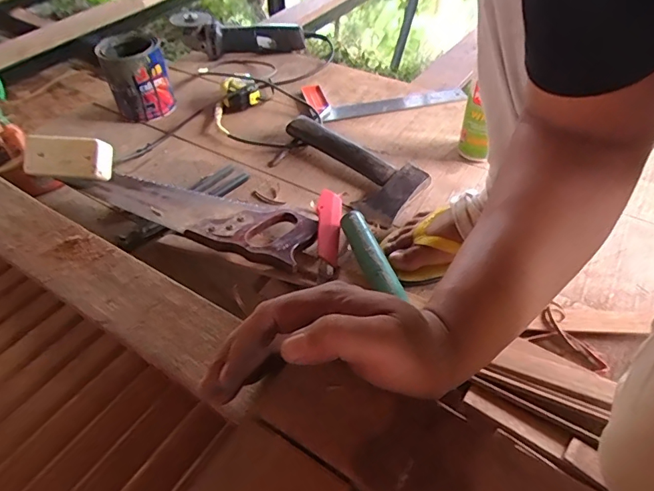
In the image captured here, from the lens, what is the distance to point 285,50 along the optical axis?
105.2 centimetres

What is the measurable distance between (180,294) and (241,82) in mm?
603

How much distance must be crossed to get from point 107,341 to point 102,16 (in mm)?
1308

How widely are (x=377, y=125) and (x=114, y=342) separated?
2.044ft

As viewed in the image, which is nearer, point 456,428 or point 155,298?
point 456,428

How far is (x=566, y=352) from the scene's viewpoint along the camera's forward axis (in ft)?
1.67

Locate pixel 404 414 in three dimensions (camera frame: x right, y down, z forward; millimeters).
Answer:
(44, 95, 258)

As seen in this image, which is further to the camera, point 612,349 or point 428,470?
point 612,349

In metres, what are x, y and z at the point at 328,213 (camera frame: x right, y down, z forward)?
(0.002, -0.044, 0.625)

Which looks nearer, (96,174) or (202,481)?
(202,481)

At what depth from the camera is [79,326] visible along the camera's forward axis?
35.6 cm

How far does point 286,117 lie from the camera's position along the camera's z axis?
0.86m

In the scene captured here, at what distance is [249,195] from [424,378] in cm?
51.9

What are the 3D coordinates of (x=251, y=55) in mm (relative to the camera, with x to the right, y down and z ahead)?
(-169, -423, 1025)

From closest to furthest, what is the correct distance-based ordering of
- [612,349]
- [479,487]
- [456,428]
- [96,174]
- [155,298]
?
[479,487]
[456,428]
[155,298]
[612,349]
[96,174]

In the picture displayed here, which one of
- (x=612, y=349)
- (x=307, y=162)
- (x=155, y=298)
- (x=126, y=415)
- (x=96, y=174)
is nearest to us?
(x=126, y=415)

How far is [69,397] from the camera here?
322mm

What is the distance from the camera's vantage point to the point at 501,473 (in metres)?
0.23

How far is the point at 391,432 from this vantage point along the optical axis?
9.85 inches

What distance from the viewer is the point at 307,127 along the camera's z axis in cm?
79.7

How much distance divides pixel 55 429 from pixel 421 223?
1.489 ft

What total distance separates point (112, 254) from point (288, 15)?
1018mm

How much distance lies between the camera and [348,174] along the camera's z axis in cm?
73.7
